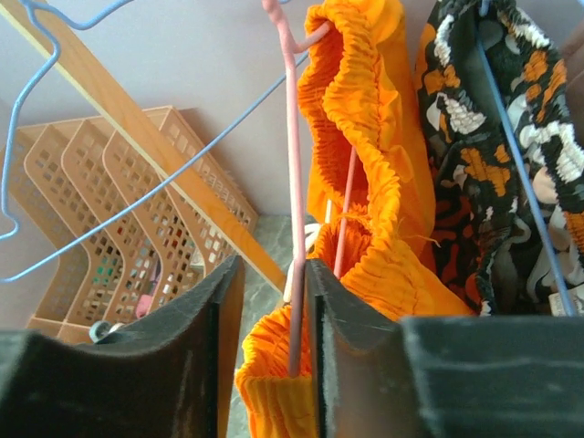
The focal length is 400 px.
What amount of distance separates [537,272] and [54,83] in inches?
24.85

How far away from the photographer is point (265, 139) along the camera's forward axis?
0.558 metres

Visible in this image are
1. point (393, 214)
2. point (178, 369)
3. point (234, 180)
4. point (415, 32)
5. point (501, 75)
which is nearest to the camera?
point (178, 369)

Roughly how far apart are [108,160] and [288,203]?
0.291m

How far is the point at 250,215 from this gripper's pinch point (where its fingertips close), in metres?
0.560

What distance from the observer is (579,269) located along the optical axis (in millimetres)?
185

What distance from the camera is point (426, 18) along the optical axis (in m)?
0.343

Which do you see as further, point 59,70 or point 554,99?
point 59,70

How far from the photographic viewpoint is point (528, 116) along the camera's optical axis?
215 mm

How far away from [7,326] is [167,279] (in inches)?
10.80

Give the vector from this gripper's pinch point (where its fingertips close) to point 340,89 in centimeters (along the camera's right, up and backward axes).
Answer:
(3.1, 8.3, -5.0)

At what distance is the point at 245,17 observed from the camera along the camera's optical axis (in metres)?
0.403

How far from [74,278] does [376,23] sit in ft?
2.367

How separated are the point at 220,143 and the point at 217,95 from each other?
0.312ft

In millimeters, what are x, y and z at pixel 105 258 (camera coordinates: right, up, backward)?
(-336, -71, -709)

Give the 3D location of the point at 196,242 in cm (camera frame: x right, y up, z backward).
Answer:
(-14.5, -3.5, -60.0)

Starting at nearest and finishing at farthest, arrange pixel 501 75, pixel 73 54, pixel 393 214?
pixel 393 214 → pixel 501 75 → pixel 73 54

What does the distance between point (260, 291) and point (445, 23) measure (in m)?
0.494

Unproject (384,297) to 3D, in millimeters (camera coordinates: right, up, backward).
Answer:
(39, -33, -168)

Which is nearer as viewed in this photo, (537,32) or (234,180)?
(537,32)

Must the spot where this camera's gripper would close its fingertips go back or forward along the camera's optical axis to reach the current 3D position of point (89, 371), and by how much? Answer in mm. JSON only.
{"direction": "back", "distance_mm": 108}

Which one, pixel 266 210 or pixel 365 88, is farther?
pixel 266 210

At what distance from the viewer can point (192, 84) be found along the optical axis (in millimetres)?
501

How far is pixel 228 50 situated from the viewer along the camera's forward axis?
0.444m

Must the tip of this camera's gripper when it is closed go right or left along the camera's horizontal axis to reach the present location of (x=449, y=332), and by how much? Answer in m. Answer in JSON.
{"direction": "right", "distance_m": 0.020}

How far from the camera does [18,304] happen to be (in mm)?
648

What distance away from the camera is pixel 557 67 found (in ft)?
0.629
